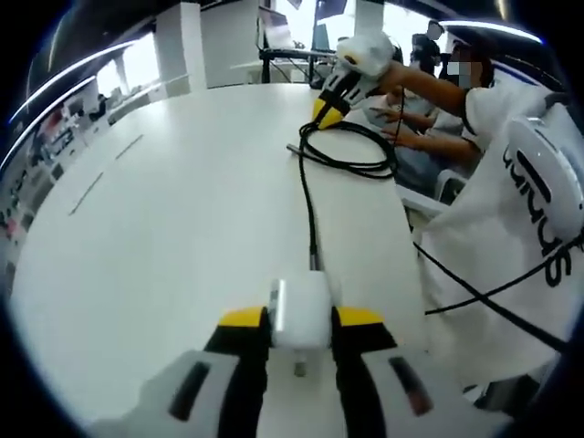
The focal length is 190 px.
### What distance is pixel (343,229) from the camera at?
It's roughly 17.8 cm from the lens.

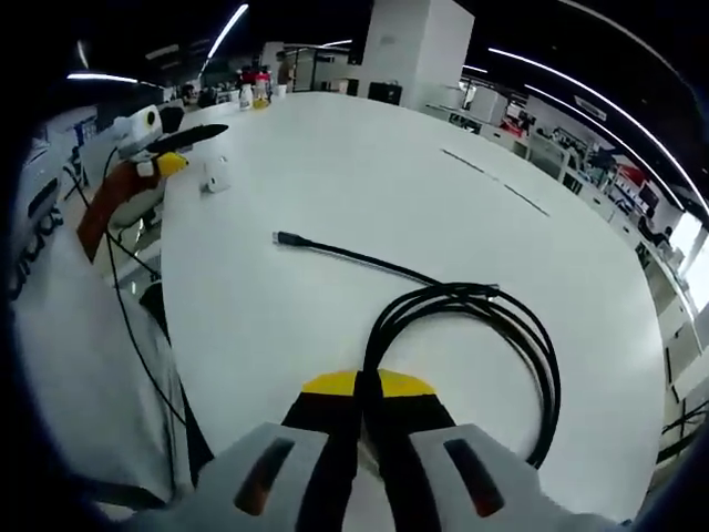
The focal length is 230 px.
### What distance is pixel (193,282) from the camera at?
It's roughly 15.1 cm from the lens.

